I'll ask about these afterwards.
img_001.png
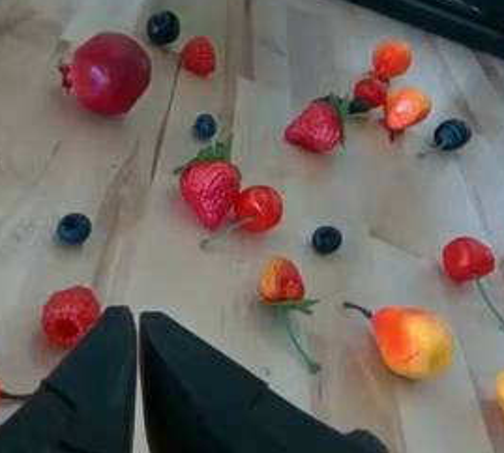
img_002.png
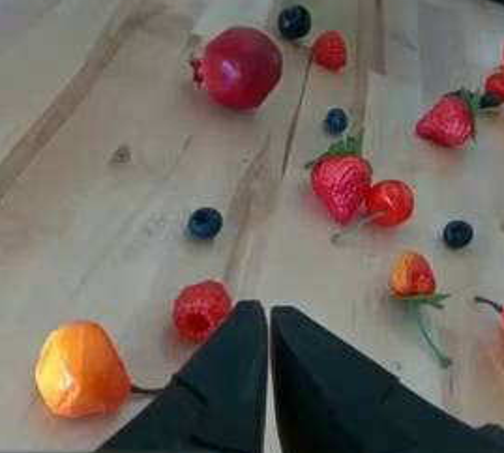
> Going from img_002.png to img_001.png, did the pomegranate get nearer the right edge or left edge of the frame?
left edge
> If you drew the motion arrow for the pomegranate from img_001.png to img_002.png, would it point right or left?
right
